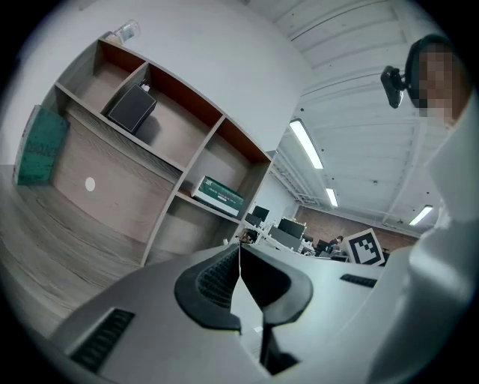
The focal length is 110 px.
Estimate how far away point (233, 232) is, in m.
0.41
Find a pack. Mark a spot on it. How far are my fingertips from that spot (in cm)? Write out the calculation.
Where the fingertips would meet: pixel (246, 242), depth ≈ 11.0 cm
Pack: pixel (218, 196), depth ≈ 34.1 cm
Forward = object depth − fingertip depth = 34.1 − 11.0 = 23.1 cm
Right of the fingertips ≈ -7.2 cm
Down from the fingertips ≈ -3.6 cm
Straight-line distance = √(forward² + right² + down²) = √(23.1² + (-7.2)² + (-3.6)²) = 24.5 cm
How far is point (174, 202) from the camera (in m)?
0.40
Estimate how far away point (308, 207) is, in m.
4.78
